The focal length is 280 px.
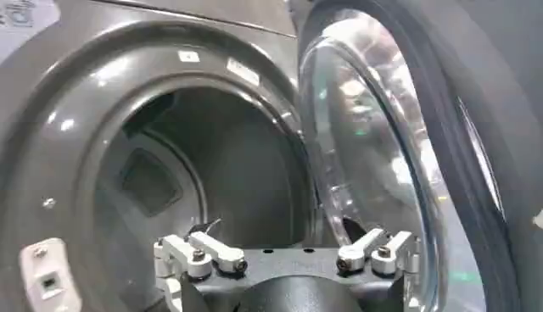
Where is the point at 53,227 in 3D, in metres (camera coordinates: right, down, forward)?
(-0.220, 0.073, 0.283)

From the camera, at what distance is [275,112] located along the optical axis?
56.5 cm

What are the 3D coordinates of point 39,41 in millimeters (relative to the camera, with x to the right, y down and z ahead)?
(-243, -121, 293)

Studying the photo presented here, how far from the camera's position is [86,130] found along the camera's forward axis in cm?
30.9

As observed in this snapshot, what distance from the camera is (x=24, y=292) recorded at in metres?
0.255

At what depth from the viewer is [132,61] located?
0.358 m

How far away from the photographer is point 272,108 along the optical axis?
0.561 m

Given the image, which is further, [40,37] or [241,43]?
[241,43]

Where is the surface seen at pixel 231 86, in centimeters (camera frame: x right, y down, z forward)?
(-6.9, -12.4, 49.9)

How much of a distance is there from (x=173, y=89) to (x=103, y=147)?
13.6cm

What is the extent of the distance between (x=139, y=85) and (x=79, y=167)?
125mm

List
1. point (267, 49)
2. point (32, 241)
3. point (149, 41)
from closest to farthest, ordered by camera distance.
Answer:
1. point (32, 241)
2. point (149, 41)
3. point (267, 49)

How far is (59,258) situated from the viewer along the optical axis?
0.917 feet

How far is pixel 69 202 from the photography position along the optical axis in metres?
0.296

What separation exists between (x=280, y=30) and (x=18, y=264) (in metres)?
0.588

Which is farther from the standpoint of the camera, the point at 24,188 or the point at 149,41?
the point at 149,41

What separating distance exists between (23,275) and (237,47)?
43.2 centimetres

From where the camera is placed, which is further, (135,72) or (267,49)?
(267,49)

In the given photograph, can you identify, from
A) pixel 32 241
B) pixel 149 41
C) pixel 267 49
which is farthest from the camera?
pixel 267 49

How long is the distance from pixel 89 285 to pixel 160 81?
0.863ft

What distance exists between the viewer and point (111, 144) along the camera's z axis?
0.331 m

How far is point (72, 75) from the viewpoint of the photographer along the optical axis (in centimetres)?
30.5

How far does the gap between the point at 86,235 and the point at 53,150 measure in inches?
3.81
